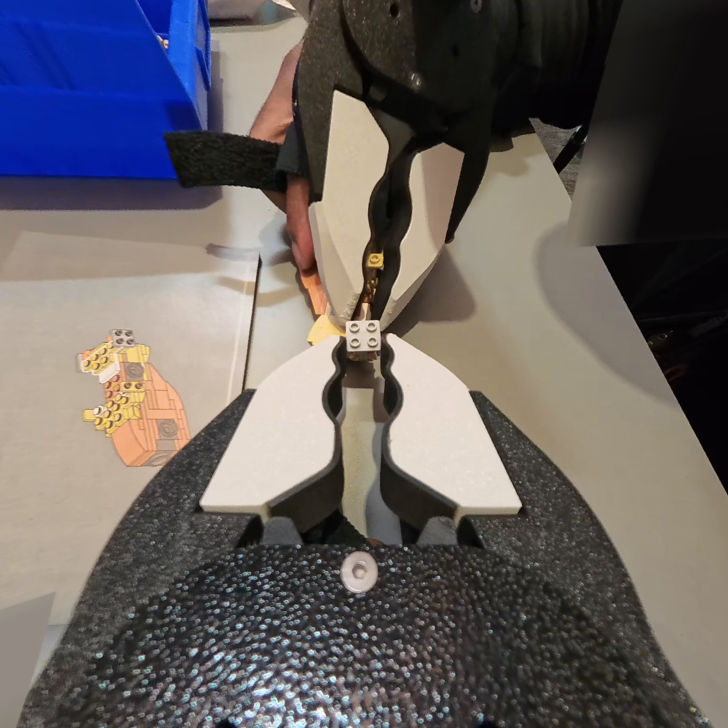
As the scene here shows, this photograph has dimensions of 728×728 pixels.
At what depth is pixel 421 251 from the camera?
14.8 cm

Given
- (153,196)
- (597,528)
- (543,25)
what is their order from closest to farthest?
(597,528) → (153,196) → (543,25)

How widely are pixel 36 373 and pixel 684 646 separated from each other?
32.6 cm

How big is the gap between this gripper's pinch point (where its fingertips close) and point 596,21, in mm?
320

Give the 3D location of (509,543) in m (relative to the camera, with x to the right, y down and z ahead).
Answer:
(0.027, 0.033, 0.057)

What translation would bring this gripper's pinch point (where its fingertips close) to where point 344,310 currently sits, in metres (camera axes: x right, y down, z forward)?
(-0.008, -0.015, 0.003)

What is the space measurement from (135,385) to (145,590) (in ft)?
0.411

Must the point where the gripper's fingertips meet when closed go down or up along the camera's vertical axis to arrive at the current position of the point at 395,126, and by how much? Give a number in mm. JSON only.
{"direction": "up", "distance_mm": 100}

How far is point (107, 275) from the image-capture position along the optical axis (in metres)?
0.169

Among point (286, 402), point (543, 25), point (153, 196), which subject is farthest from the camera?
point (543, 25)

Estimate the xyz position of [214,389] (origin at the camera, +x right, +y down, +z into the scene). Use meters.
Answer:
(-0.075, 0.013, 0.153)

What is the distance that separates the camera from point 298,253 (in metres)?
0.164

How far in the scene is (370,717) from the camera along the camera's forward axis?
3.6cm

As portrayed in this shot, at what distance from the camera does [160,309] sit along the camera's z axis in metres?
0.165

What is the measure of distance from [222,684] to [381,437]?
0.121 metres

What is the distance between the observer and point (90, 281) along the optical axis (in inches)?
6.53

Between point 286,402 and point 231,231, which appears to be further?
point 231,231

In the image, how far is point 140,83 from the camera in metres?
0.155

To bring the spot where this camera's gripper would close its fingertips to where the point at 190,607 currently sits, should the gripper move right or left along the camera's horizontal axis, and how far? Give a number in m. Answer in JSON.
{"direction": "left", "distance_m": 0.025}

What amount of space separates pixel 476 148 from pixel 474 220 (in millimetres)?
100

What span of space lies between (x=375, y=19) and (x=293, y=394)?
0.468ft

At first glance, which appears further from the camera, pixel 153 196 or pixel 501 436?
pixel 153 196

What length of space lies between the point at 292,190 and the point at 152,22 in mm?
279

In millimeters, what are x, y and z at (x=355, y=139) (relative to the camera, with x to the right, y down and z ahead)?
(-4, -92, 126)

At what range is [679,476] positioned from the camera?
17.7 cm

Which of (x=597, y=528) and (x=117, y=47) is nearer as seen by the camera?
(x=597, y=528)

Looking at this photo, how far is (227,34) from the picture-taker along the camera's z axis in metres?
0.291
